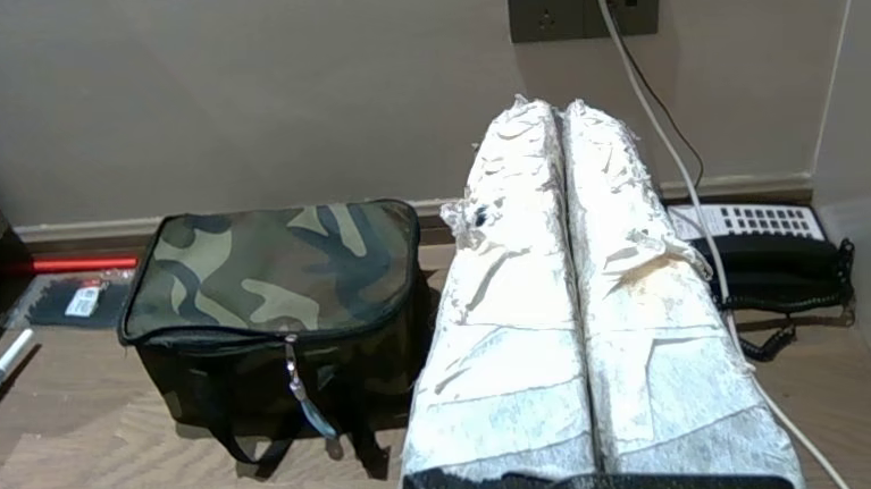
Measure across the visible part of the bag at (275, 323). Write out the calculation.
True size: about 29.1 cm
Edge pixels: (273, 468), (278, 210)
Size in the image = sqrt((278 - 273)^2 + (468 - 210)^2) = 258 px
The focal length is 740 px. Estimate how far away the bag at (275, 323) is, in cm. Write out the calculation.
Distance = focal length * true size / size in the image = 740 * 29.1 / 258 = 83.5 cm
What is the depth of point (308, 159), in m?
0.99
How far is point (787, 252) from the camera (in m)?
0.90
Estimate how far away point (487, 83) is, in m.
0.91
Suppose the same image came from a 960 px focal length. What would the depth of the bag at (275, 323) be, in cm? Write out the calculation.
Distance = focal length * true size / size in the image = 960 * 29.1 / 258 = 108.3 cm
